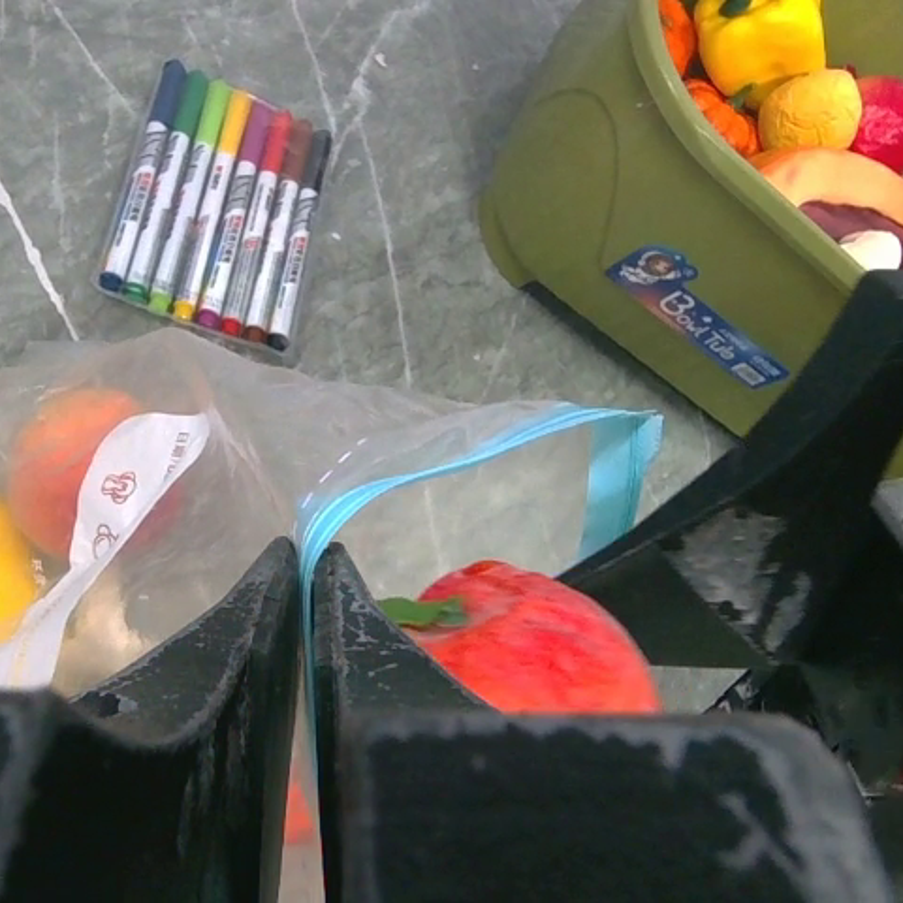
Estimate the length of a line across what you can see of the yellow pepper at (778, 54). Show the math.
True span ≈ 7.5 cm
Edges: (700, 54), (824, 54)
Span in pixels = 824 - 700 = 124 px
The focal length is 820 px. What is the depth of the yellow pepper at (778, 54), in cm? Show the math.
Depth = focal length * true span / span in pixels = 820 * 7.5 / 124 = 49.6 cm
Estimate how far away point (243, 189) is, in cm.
42.6
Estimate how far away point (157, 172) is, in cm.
40.8
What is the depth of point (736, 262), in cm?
40.4
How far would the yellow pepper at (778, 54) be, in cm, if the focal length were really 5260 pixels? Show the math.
Depth = focal length * true span / span in pixels = 5260 * 7.5 / 124 = 318.1 cm
